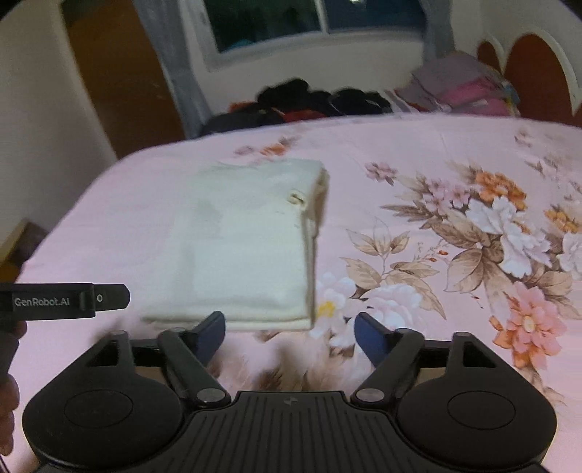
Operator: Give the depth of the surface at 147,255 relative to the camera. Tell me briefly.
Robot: The surface at 147,255 sits about 35.1 cm away.
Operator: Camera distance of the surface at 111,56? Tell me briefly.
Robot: Its depth is about 143.0 cm.
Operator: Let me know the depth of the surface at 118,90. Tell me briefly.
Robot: The camera is 166.5 cm from the surface at 118,90.
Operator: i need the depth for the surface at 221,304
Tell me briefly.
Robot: The camera is 24.5 cm from the surface at 221,304.
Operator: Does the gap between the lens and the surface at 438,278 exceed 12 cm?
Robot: yep
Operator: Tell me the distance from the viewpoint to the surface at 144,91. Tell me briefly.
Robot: Somewhere near 170.4 cm.
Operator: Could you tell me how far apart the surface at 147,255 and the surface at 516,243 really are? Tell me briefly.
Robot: roughly 48.7 cm
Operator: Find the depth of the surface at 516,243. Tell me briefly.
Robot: Looks like 23.8 cm.
